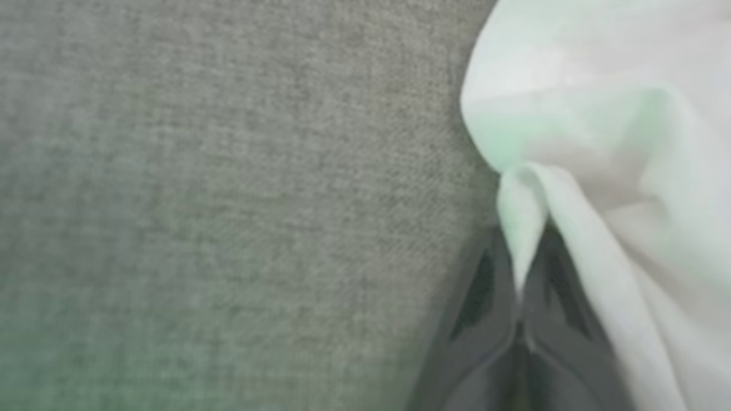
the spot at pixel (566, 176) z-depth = 9.2 cm
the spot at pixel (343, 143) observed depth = 9.6 cm
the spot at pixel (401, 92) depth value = 10.0 cm
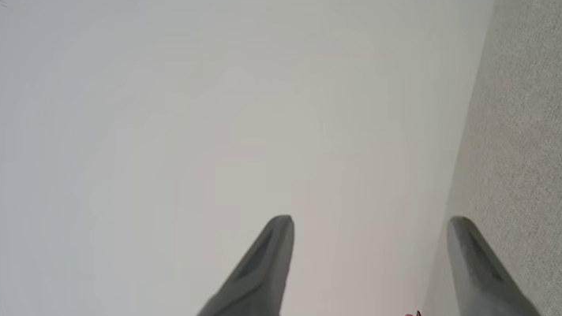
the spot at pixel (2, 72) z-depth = 67.9 cm
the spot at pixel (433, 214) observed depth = 67.8 cm
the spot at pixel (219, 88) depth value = 63.1 cm
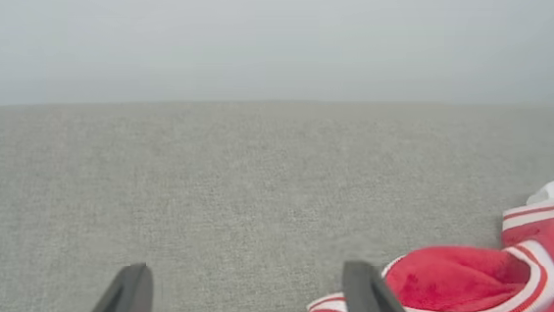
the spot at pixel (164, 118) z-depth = 42.2 cm
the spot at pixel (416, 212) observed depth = 34.6 cm
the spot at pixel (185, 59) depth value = 58.6 cm
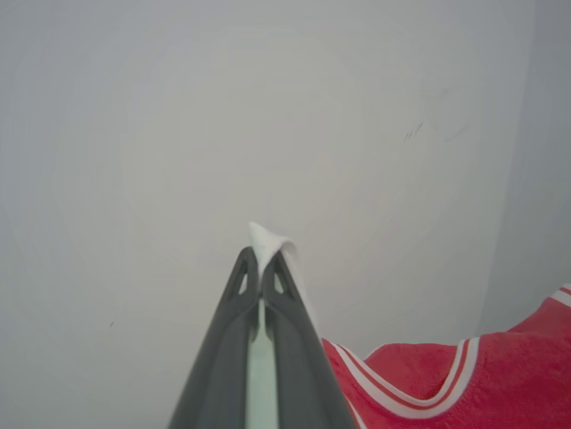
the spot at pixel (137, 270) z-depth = 38.6 cm
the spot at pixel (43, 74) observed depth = 31.2 cm
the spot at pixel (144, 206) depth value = 37.1 cm
